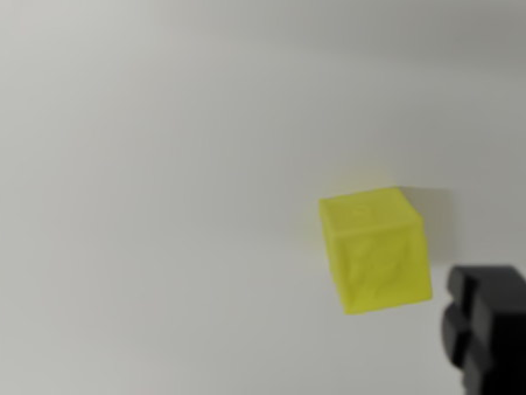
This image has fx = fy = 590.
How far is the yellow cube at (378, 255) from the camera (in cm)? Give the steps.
Actual size ≈ 7.2 cm
Edge pixels: (366, 192), (388, 306)
Size in the image = √((388 - 366)² + (306 - 192)²) = 116 px
Depth = focal length × actual size / size in the image = 590 × 7.2 / 116 = 36.6 cm
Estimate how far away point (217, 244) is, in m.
0.41
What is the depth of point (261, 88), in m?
0.38
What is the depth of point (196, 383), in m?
0.44
